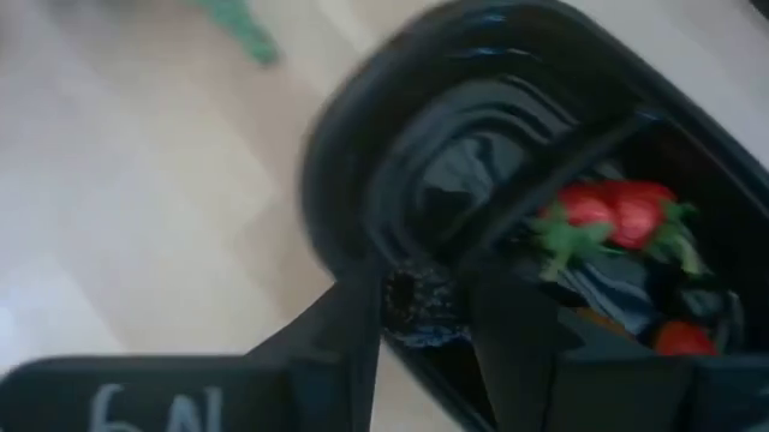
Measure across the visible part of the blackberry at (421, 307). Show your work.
True size ≈ 2.2 cm
Opposite edges: (412, 261), (429, 345)
Size in pixels = √((429 - 412)² + (345 - 261)²) = 86 px
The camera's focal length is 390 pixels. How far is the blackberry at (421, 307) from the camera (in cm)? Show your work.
Distance from the camera = focal length · true size / size in pixels = 390 · 2.2 / 86 = 10.0 cm
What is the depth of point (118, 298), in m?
0.228
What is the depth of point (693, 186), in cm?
16.5
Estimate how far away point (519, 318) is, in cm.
6.8
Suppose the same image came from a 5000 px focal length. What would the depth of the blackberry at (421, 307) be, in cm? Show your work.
Distance from the camera = focal length · true size / size in pixels = 5000 · 2.2 / 86 = 127.9 cm
